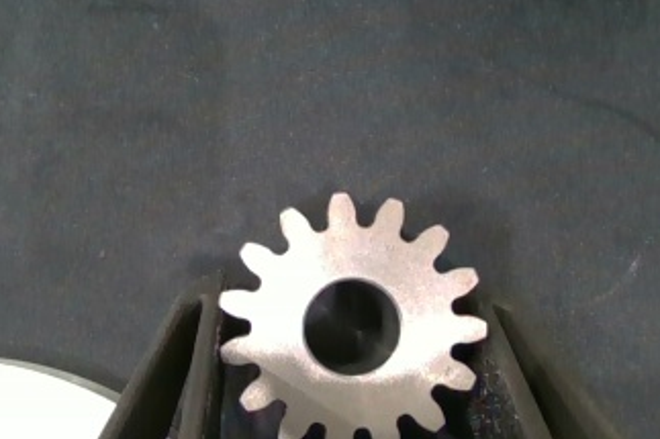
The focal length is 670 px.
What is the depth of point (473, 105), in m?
0.126
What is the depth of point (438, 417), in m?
0.110
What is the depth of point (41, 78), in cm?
12.7
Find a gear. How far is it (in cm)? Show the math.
Location: (352, 376)
Edge pixels: (252, 327), (485, 327)
Span in the image = 485 − 252 = 233 px
Actual span ≈ 3.9 cm
Distance = focal length × actual span ÷ span in the image = 670 × 3.9 ÷ 233 = 11.2 cm
